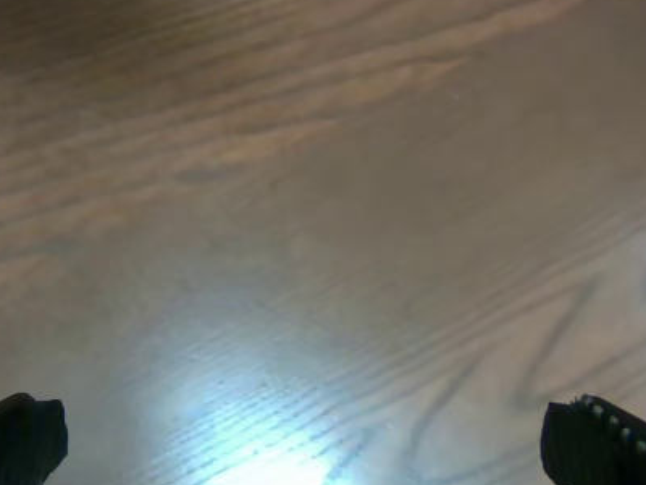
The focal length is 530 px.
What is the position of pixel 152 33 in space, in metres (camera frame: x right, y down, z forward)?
(-0.096, -0.118, 0.291)

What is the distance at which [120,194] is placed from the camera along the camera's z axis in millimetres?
285

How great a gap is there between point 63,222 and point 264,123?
0.124 metres

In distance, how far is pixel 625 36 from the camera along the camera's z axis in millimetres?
398

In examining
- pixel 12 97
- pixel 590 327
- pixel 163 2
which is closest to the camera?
pixel 12 97

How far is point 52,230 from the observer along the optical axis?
27.4 centimetres

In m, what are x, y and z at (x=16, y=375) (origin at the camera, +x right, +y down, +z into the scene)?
(-0.160, 0.070, 0.268)

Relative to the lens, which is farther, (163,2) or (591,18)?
(591,18)

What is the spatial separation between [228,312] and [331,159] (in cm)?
11.2

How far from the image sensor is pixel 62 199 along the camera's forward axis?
27.6 centimetres

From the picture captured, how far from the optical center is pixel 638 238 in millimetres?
400

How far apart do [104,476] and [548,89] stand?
1.237 feet

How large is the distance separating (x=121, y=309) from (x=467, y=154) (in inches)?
9.39

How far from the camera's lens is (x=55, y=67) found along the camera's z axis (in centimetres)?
27.5

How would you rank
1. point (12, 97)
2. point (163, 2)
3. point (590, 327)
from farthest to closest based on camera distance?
point (590, 327)
point (163, 2)
point (12, 97)

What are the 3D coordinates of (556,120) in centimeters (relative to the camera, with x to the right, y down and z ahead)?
(16.6, -8.7, 37.7)

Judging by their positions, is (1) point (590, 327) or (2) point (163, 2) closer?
(2) point (163, 2)

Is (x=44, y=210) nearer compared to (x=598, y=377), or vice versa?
(x=44, y=210)

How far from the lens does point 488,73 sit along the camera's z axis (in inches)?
14.15

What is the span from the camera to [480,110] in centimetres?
35.8

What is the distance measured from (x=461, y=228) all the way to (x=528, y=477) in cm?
18.1

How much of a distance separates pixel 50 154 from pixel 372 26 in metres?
0.206

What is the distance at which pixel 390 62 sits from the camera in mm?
336
